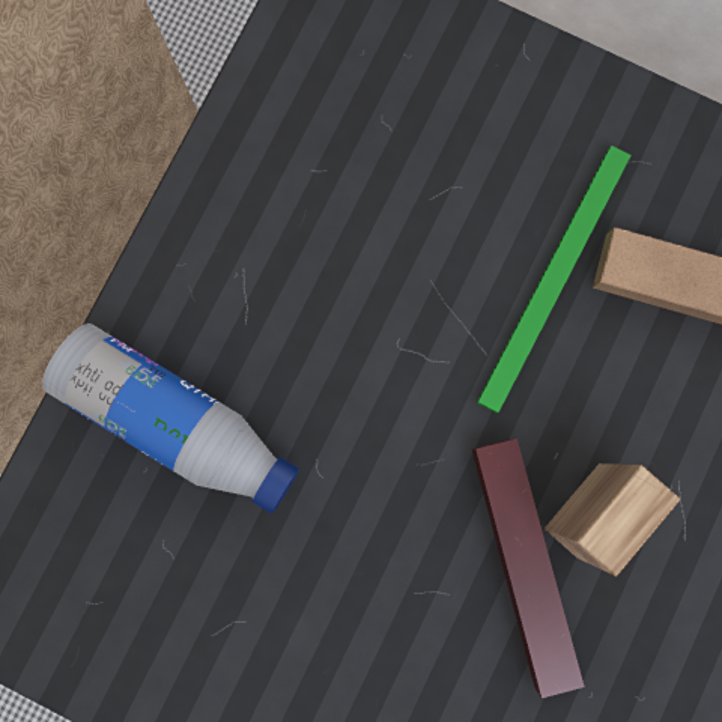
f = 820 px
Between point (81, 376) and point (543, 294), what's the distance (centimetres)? 27.2
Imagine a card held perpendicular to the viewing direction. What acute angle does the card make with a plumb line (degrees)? 83
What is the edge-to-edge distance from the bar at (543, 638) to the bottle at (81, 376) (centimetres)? 10.2
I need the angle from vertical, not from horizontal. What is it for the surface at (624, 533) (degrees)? 90
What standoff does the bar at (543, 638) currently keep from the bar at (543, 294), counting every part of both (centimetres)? 1.7
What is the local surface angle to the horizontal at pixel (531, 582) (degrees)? 0
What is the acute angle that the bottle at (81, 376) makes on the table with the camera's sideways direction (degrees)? 31
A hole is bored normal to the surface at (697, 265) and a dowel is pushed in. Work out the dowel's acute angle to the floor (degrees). 90
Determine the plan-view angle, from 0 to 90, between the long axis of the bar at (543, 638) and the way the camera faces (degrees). 13
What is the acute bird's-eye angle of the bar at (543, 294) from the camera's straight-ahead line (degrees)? 29
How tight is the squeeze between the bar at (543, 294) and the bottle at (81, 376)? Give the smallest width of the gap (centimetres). 11.3
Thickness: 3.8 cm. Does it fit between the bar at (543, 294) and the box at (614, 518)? Yes.
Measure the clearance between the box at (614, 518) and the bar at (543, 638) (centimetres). 0.5
